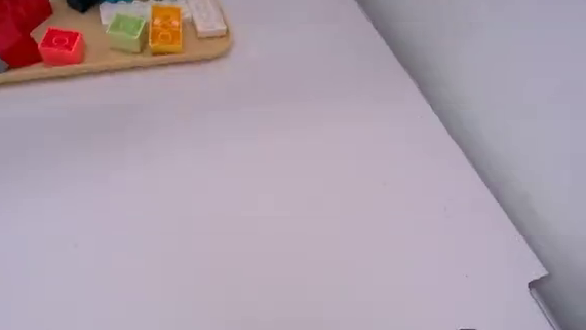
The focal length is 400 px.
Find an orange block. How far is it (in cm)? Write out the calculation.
Position in the image: (165, 38)
Endpoints: (150, 29), (182, 29)
Apparent span = 182 - 150 = 32 px
Real span: about 3.2 cm
Depth = focal length * real span / apparent span = 400 * 3.2 / 32 = 40.0 cm
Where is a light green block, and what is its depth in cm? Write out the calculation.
Position in the image: (126, 30)
Endpoints: (107, 29), (145, 36)
Apparent span = sqrt((145 - 107)^2 + (36 - 29)^2) = 39 px
Real span: about 3.8 cm
Depth = focal length * real span / apparent span = 400 * 3.8 / 39 = 39.0 cm
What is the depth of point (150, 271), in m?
0.310
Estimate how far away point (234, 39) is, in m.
0.458
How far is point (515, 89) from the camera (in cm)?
38.1
